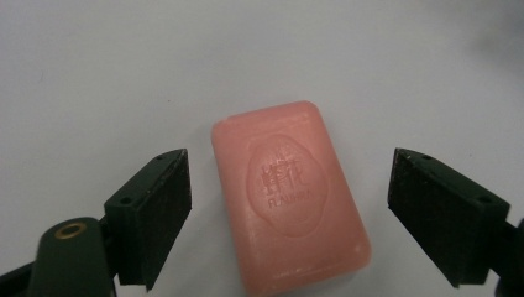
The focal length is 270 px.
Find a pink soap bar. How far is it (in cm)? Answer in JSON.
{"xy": [300, 238], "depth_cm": 10.2}
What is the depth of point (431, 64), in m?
0.168
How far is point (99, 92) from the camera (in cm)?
15.8
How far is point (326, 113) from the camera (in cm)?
15.3
